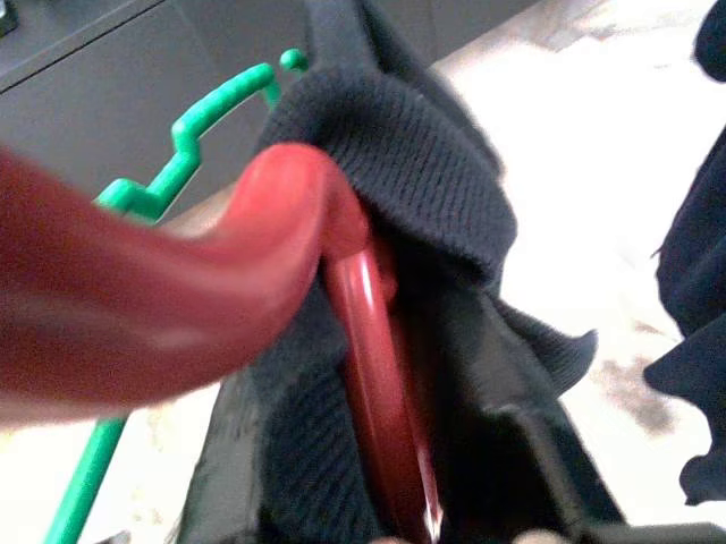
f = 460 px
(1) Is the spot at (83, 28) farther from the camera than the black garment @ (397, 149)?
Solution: yes
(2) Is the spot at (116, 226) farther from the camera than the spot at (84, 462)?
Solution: no
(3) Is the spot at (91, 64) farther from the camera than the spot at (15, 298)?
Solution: yes
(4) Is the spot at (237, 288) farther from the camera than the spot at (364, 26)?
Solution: no
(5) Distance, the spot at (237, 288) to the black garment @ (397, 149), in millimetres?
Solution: around 30 millimetres
